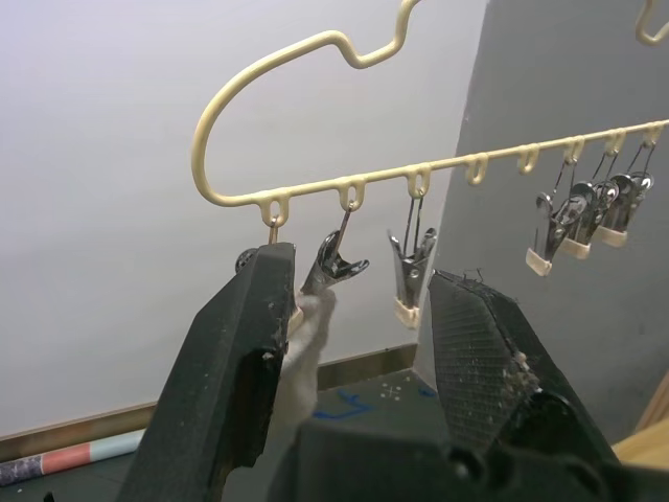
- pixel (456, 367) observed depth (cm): 8.3
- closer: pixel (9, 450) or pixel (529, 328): pixel (529, 328)
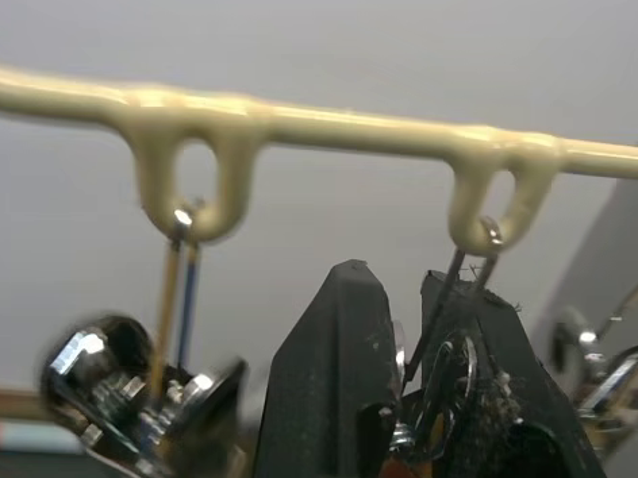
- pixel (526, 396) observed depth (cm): 6.5
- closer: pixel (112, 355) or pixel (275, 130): pixel (275, 130)
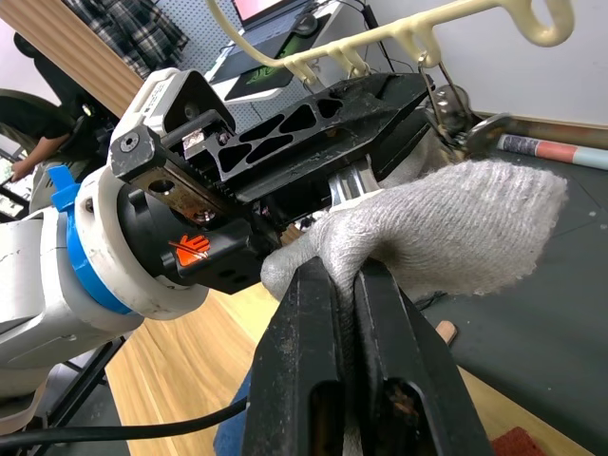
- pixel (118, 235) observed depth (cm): 12.4
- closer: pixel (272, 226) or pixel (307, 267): pixel (307, 267)
